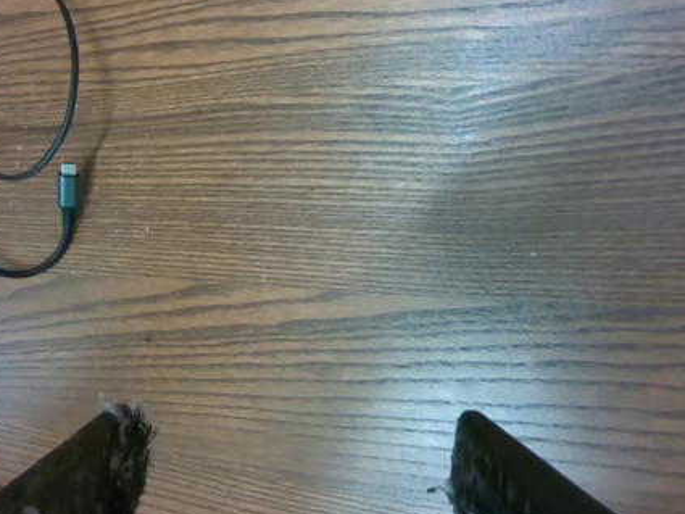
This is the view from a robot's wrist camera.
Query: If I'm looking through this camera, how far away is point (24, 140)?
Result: about 12 in
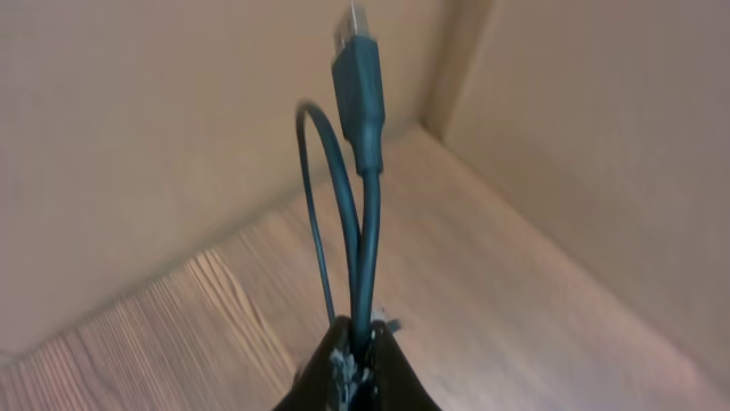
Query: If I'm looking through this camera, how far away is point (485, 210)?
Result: about 22 in
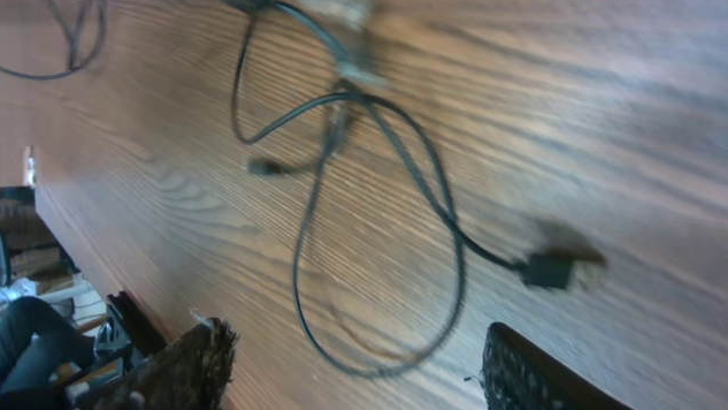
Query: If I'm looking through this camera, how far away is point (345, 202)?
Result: about 9 in
